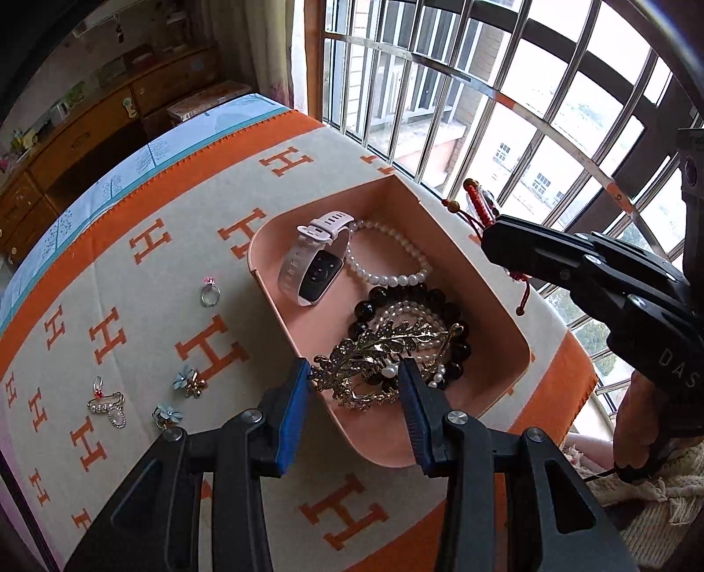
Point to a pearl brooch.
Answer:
(108, 405)

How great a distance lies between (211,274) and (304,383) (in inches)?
6.00

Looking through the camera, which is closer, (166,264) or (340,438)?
(340,438)

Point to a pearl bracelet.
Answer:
[387, 260]

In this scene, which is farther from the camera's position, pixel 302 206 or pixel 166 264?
pixel 166 264

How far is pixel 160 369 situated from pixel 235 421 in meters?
0.150

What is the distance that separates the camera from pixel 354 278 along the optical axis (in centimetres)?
21.1

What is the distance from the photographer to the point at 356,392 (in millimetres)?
169

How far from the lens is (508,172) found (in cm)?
47.5

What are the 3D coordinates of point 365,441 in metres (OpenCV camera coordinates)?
(0.010, 0.093, 0.159)

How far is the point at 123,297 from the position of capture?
0.192 metres

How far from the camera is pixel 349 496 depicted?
14.6cm

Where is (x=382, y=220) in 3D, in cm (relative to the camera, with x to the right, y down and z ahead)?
(2.8, -6.8, 23.0)

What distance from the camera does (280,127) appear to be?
310 mm

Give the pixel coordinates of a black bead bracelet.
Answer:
(423,299)

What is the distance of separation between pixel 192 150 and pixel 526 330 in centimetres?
45.5

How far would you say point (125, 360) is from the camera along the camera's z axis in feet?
0.551

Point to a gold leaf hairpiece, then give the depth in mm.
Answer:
[379, 357], 118 mm

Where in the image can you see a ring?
(209, 294)

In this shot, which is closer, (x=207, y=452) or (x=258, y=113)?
(x=207, y=452)

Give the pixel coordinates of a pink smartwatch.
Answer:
(315,264)

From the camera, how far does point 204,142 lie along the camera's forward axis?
0.299 meters

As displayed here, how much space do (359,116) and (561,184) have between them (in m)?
0.667
